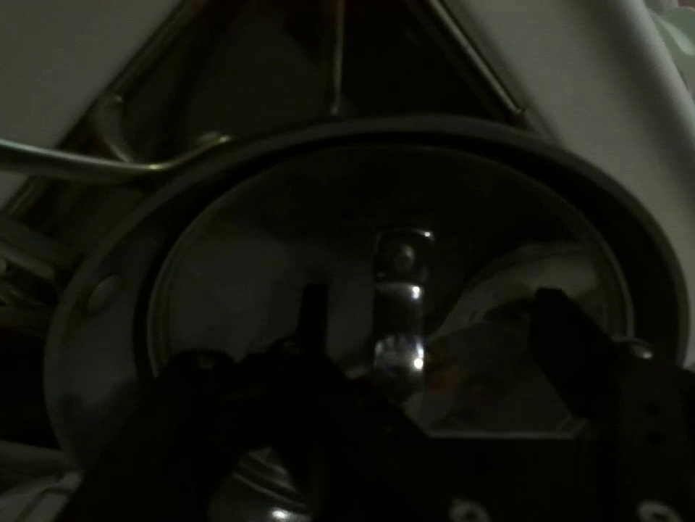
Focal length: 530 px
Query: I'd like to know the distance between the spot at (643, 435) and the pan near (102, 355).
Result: The distance is about 0.153 m.
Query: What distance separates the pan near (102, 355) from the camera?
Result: Around 0.171 m.
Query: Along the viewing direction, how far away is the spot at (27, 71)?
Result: Close to 0.179 m.
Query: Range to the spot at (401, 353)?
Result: 0.147 m from the camera.
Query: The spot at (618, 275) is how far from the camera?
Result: 0.162 m or so.
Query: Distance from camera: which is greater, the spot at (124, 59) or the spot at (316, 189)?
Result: Looks like the spot at (124, 59).
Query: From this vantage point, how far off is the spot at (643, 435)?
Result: Estimated at 0.089 m.
